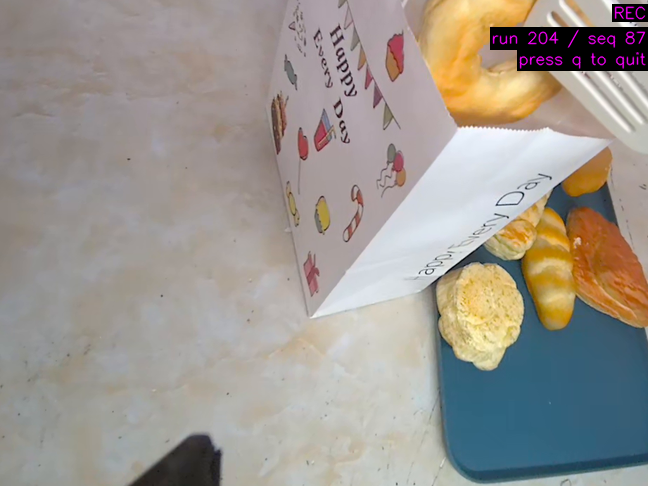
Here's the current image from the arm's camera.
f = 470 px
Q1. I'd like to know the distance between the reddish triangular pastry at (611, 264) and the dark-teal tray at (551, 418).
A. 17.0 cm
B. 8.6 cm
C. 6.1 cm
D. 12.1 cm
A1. A.

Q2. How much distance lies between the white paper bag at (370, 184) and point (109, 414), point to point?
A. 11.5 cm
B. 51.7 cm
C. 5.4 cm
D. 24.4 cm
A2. D.

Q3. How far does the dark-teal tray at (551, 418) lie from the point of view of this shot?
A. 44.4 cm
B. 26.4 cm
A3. A.

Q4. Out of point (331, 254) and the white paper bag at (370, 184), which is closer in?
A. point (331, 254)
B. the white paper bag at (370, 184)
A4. B.

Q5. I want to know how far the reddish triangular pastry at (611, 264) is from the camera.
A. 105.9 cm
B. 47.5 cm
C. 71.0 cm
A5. B.

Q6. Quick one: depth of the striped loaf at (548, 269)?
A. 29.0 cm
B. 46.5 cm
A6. B.

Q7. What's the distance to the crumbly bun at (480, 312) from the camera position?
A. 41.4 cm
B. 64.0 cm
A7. A.

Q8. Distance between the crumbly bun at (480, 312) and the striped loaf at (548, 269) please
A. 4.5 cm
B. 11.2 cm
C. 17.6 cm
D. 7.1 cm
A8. B.

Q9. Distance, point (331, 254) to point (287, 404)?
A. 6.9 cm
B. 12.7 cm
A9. B.

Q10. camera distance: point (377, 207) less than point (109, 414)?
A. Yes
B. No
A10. A.

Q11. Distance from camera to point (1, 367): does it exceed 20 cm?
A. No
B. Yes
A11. B.

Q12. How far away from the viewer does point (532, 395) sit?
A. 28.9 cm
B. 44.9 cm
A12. B.

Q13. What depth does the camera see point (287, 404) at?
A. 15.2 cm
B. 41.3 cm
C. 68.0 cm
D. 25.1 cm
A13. B.

